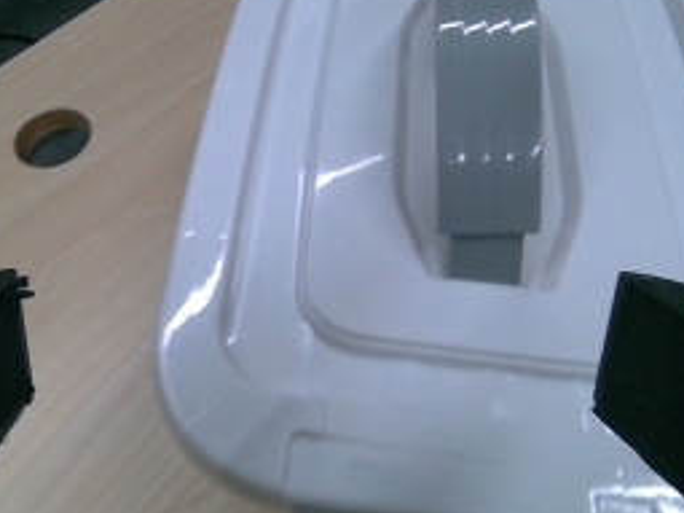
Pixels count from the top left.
distance from camera to the spot at column 17, row 103?
0.362 meters
Is the spot at column 170, row 149 in excess of 0.6 meters from the lens?
no
Given the spot at column 57, row 162 and the spot at column 28, row 38, return the one closer to the camera.
the spot at column 57, row 162
nearer the camera? the spot at column 122, row 412 or the spot at column 36, row 146
the spot at column 122, row 412
the depth at the spot at column 63, row 38?
0.395 meters
How far is it from the spot at column 28, row 38 over to the spot at column 57, row 162?
1.246 meters
What is the true 3D distance from the spot at column 170, row 149 to the spot at column 36, row 146?
0.095 meters
